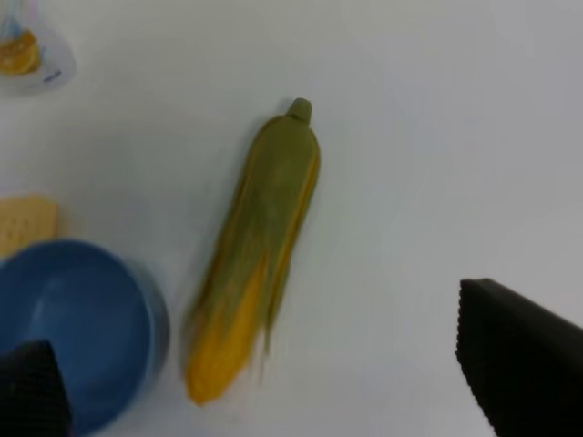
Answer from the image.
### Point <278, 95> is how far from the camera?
roughly 40 centimeters

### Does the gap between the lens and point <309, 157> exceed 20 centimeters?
yep

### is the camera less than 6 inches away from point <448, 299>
nope

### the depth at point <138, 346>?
roughly 37 centimeters

